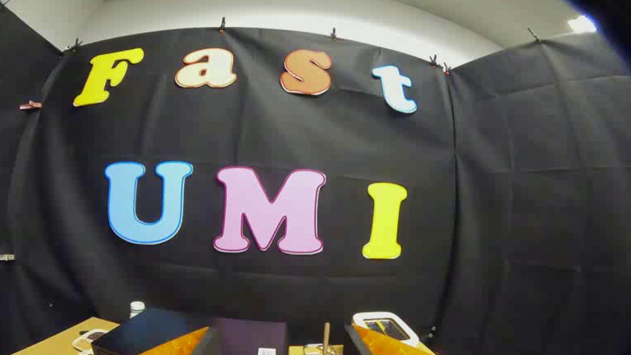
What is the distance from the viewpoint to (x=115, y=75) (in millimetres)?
824

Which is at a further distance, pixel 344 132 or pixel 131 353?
pixel 344 132

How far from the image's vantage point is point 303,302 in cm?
81.3

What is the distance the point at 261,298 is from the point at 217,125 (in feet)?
2.291

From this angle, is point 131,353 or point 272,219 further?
point 272,219

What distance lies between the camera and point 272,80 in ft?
3.193

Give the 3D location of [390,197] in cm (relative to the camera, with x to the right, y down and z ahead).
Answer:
(28.0, 8.1, 97.7)

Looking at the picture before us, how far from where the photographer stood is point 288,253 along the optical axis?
84.4 centimetres

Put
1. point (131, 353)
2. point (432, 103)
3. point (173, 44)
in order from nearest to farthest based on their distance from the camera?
point (131, 353) < point (173, 44) < point (432, 103)

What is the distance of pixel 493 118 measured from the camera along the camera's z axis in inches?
37.89

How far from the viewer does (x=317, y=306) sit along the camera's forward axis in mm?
821

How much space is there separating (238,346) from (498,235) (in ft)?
3.262

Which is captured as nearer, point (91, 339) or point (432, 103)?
point (91, 339)

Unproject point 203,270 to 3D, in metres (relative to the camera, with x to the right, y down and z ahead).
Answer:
(-0.362, 0.340, 0.763)

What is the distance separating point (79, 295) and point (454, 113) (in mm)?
1819

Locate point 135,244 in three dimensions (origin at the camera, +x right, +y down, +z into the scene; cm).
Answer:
(-59.4, 23.7, 72.0)

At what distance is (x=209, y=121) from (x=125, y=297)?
77.2cm

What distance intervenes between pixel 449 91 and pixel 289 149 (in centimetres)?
90.5

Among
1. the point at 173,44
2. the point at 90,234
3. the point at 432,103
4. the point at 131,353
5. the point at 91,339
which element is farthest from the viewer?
the point at 432,103

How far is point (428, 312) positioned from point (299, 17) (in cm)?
165.0

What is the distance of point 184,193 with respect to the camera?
2.641ft

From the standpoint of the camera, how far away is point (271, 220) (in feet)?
2.811

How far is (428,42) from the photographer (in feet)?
4.175
